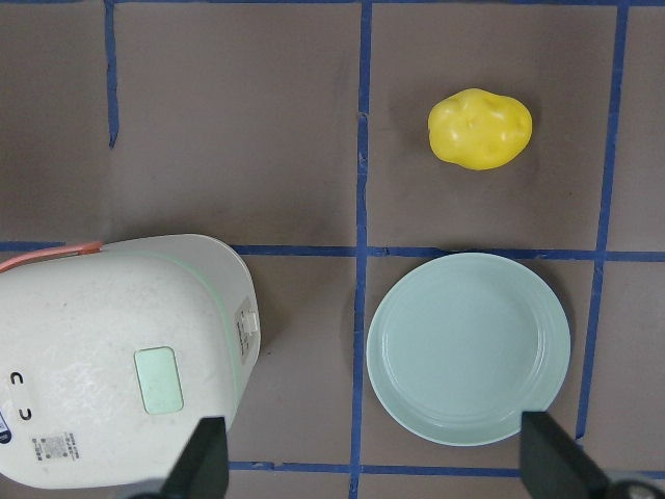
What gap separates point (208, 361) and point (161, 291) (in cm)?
5.5

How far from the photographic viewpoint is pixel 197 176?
1.563ft

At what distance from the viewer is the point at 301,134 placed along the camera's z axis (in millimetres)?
468

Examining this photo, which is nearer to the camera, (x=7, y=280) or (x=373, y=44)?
(x=7, y=280)

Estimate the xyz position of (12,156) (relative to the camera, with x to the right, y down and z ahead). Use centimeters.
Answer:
(-32.6, -9.0, 47.7)

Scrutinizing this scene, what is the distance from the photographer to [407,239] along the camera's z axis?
0.482 m

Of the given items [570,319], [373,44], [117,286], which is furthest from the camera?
[570,319]

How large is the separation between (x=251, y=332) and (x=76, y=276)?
15.6cm

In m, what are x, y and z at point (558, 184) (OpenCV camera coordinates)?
(0.215, -0.060, 0.470)

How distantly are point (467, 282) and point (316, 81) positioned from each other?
245 mm

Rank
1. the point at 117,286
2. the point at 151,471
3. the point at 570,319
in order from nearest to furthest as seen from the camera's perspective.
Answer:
the point at 117,286, the point at 151,471, the point at 570,319

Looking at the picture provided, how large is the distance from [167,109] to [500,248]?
1.166ft

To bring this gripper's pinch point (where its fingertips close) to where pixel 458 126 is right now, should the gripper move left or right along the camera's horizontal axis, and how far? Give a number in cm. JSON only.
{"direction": "right", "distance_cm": 9.4}

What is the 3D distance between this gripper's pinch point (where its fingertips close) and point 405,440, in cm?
39.1

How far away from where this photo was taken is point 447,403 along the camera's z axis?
499 millimetres

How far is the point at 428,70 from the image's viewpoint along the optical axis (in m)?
0.456

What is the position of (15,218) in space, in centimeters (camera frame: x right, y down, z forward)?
(-33.0, -2.8, 48.7)

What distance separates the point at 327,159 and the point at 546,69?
0.733 ft

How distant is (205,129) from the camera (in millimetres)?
469

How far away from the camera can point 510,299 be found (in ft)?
1.576

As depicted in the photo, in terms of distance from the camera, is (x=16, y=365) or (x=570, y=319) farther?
(x=570, y=319)

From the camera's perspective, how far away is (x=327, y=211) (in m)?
0.479

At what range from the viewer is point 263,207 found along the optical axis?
18.88 inches

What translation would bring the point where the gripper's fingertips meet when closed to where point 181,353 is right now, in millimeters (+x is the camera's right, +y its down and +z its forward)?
(-113, 10, 153)

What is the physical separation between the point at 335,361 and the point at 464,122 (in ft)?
0.884

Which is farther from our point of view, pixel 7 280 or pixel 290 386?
pixel 290 386

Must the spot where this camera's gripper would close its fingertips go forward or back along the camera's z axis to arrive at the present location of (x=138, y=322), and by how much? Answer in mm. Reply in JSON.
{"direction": "forward", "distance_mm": 148}
